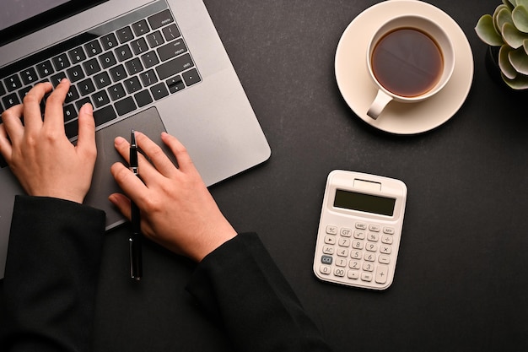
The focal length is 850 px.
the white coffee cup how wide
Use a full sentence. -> To grasp the white coffee cup, the gripper must open about 3.7in.
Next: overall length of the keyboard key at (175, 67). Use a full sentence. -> Judging from the image, the keyboard key at (175, 67) is about 1.6in long.
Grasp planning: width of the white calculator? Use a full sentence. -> The white calculator is approximately 3.5in in width.
